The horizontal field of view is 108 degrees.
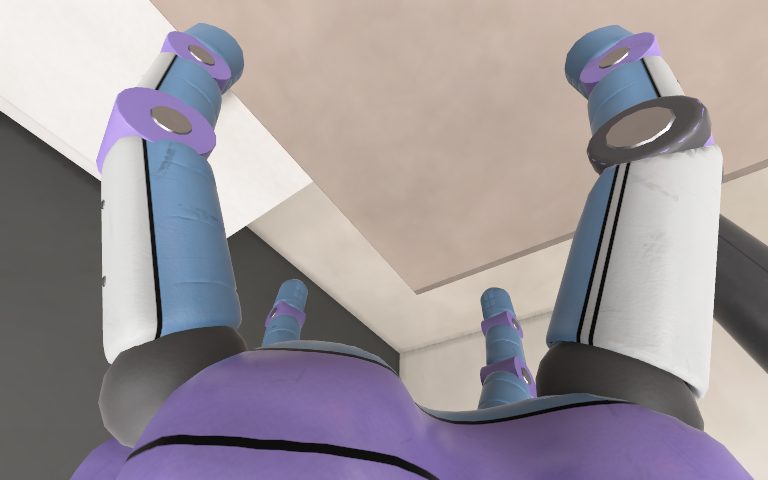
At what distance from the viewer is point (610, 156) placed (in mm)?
69

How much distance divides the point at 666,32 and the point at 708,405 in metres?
1.55

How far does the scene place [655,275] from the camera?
0.163 ft

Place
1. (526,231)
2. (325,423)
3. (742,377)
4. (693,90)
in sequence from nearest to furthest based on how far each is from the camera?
(325,423)
(693,90)
(526,231)
(742,377)

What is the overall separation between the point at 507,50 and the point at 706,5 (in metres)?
0.14

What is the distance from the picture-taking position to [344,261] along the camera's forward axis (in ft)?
4.79

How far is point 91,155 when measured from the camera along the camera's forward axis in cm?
76.0

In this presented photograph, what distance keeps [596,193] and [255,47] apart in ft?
0.89

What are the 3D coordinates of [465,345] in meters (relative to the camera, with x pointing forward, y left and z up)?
(1.798, -0.519, -0.672)

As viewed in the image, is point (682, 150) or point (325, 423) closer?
point (325, 423)

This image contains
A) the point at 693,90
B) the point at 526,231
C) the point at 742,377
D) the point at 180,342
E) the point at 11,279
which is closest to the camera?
the point at 180,342

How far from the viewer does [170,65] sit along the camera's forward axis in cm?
8.4

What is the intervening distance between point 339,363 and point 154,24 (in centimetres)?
82.8

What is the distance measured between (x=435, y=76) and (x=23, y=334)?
3.414ft

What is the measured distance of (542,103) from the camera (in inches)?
9.78

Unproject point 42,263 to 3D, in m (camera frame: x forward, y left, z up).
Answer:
(0.728, 0.882, -0.061)

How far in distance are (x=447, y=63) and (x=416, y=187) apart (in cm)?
11.8

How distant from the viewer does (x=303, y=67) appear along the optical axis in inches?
9.45

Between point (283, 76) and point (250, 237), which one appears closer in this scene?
point (283, 76)

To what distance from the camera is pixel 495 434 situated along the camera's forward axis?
1.81 inches

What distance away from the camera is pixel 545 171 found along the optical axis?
0.29 meters

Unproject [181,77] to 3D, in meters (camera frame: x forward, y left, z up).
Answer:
(0.084, 0.060, 0.048)

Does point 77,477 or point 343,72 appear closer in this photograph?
point 77,477
